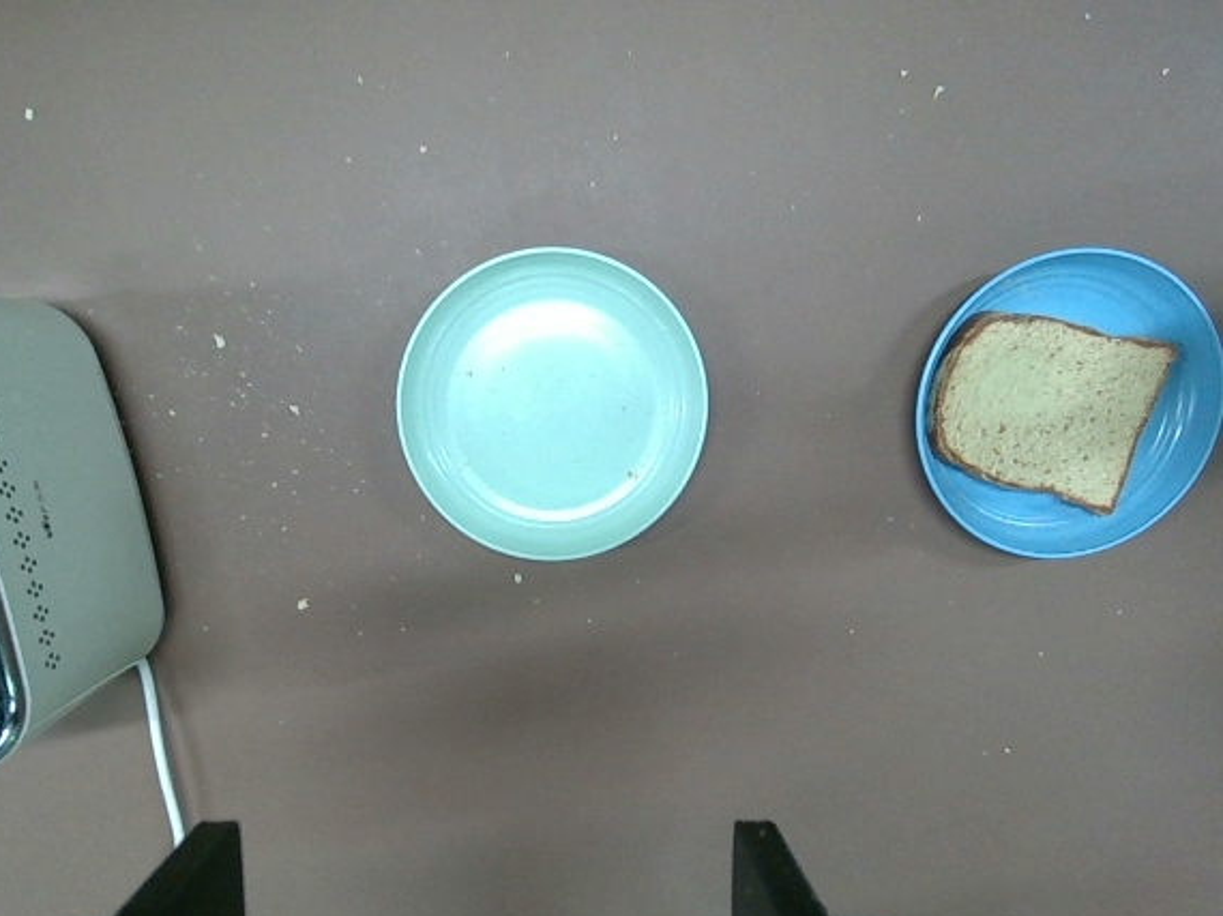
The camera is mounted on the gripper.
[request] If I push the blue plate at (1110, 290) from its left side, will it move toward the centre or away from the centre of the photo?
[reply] Away from the centre.
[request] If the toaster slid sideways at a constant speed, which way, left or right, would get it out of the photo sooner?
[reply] Left.
